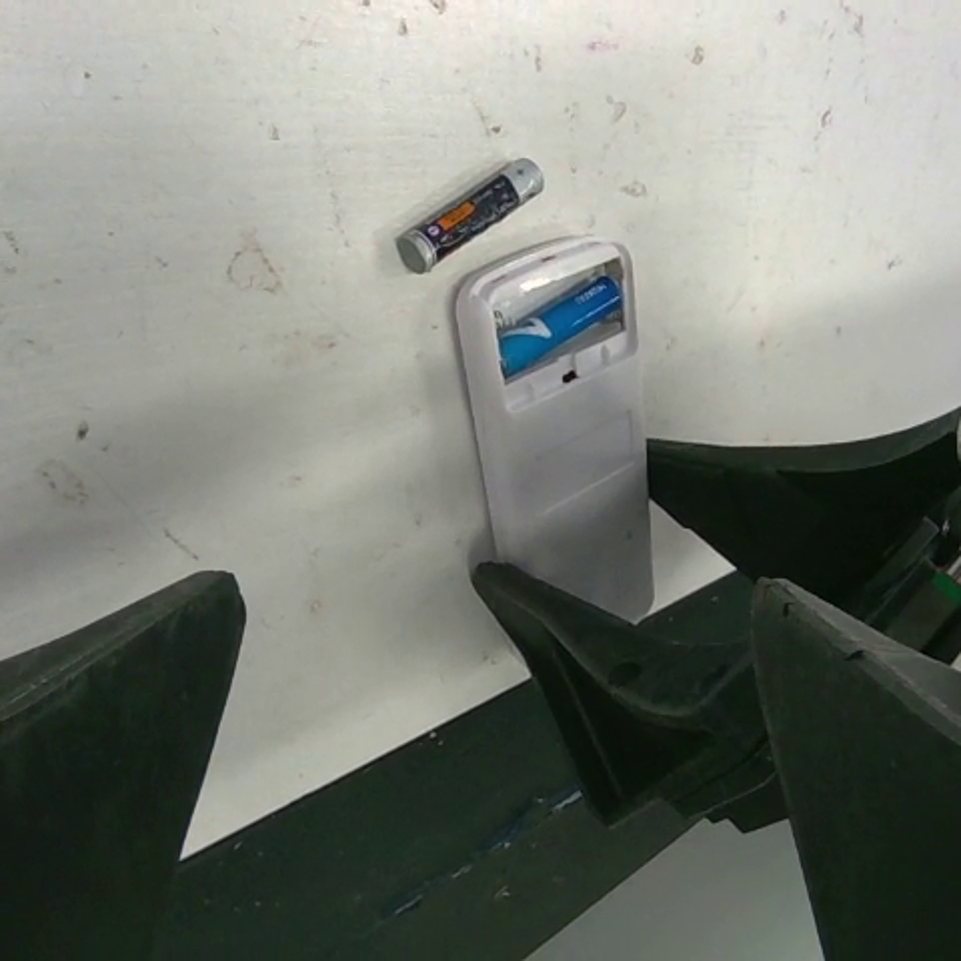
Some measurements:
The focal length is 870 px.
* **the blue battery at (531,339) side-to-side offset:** 0.6 cm to the right
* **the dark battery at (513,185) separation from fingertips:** 11.4 cm
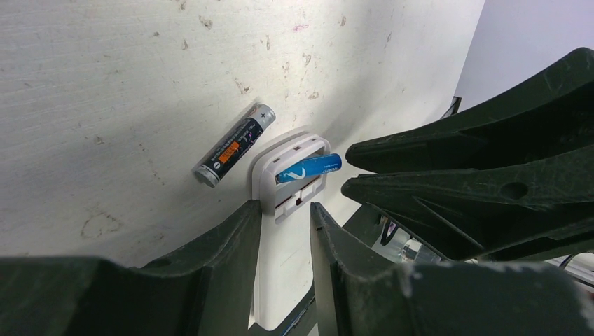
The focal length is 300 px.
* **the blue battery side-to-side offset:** 1.9 cm to the right
